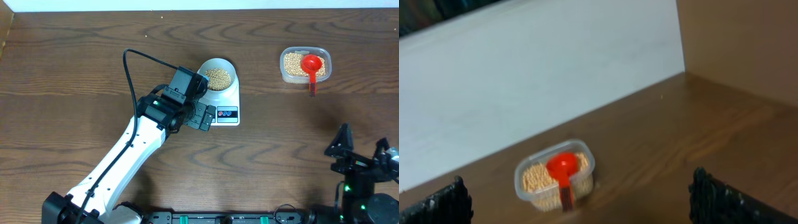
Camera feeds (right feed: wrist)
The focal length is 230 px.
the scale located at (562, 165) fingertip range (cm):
35
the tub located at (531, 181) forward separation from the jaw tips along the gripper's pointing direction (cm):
28
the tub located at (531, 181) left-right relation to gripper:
left
